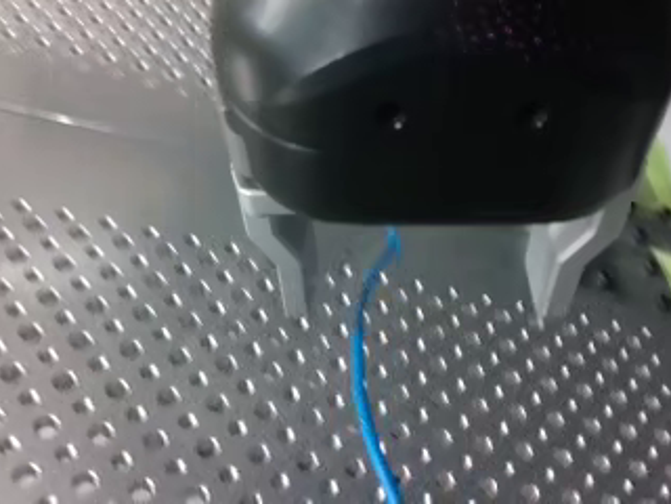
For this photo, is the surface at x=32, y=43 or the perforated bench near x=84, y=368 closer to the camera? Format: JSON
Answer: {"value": "perforated bench near x=84, y=368"}
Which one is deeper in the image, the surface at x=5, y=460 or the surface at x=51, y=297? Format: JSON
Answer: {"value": "surface at x=51, y=297"}
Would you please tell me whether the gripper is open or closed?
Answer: The gripper is open, with its two fingers apart.
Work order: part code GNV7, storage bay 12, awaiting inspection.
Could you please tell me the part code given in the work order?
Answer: GNV7
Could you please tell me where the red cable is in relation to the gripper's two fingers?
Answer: The cable is blue, not red; it starts between them.
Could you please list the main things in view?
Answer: Gripper, cable, perforated metal surface
